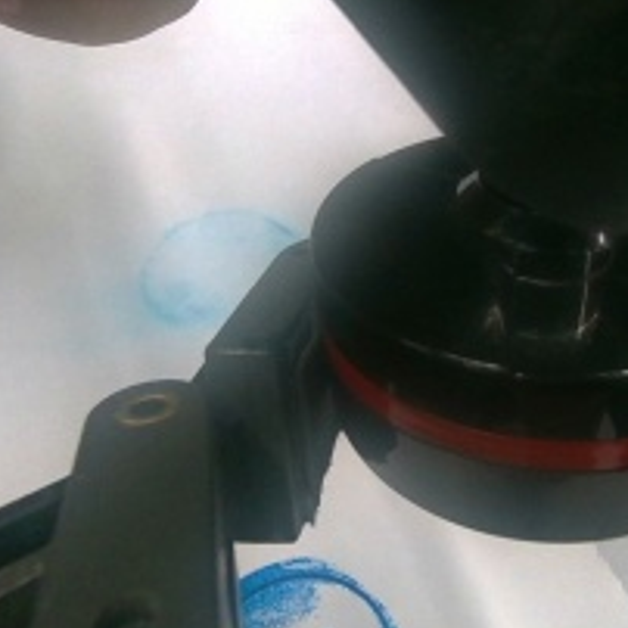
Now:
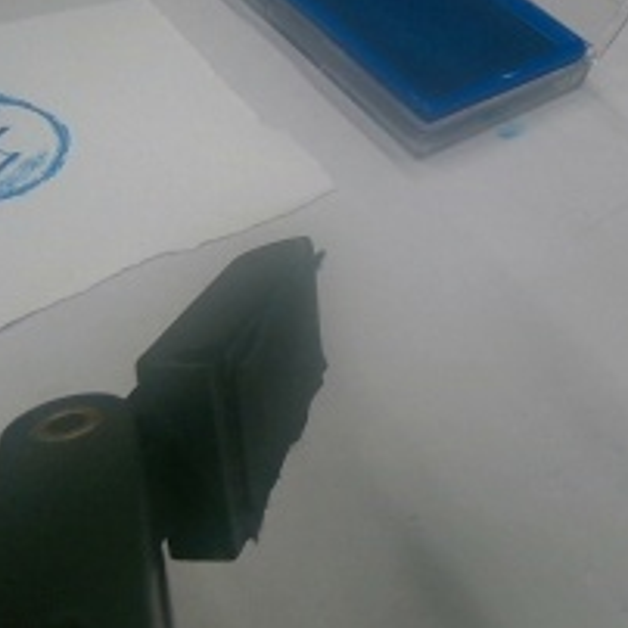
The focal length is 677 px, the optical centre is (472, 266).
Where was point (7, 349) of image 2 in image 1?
out of view
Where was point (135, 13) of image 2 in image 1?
hidden
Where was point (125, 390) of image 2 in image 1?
out of view
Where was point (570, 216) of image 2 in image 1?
out of view
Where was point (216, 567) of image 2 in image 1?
out of view
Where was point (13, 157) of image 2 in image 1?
out of view
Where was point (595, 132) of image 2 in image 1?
out of view
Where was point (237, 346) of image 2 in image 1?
on the gripper
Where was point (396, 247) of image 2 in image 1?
out of view
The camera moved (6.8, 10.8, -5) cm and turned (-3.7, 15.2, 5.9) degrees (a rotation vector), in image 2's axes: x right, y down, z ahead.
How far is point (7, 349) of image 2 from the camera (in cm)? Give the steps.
In image 1: out of view, so can't triangulate
Depth by eye ≈ 14.2 cm
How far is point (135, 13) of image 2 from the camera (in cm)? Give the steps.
In image 1: hidden, so can't triangulate
Depth by eye ≈ 22.3 cm
